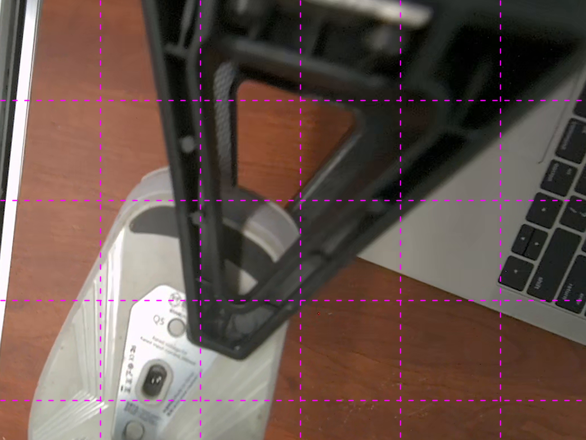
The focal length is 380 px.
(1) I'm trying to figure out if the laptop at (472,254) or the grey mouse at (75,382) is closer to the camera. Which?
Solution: the grey mouse
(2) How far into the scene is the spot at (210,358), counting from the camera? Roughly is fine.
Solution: 89mm
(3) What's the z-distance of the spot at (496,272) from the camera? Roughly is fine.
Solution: 284mm
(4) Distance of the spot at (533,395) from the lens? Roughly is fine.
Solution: 301mm
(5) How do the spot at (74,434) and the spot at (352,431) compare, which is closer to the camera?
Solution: the spot at (74,434)
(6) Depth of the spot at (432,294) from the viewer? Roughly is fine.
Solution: 280mm
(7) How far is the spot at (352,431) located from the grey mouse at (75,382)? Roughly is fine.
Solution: 235mm
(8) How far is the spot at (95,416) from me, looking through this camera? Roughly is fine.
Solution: 85mm
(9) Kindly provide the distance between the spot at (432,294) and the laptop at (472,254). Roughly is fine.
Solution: 32mm
